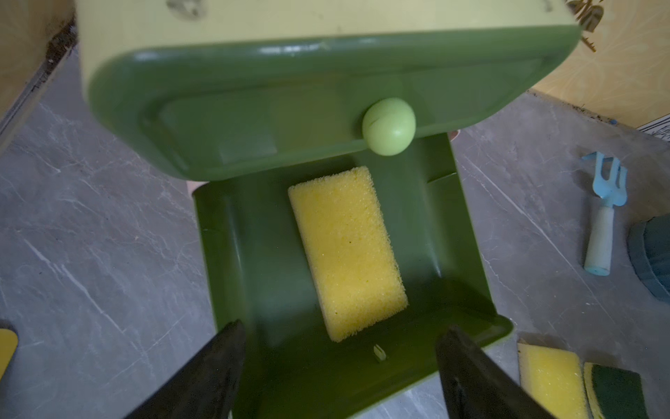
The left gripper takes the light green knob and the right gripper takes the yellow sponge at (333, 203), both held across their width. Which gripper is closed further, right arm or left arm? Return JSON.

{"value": "left arm"}

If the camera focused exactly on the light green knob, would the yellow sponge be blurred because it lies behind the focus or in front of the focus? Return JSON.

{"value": "behind the focus"}

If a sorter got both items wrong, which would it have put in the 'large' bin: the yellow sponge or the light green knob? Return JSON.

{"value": "the light green knob"}

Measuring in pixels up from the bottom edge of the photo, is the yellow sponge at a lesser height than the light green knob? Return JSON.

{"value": "yes"}

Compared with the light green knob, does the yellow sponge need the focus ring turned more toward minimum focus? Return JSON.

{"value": "no"}

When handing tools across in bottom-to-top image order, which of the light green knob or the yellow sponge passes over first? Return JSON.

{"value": "the yellow sponge"}

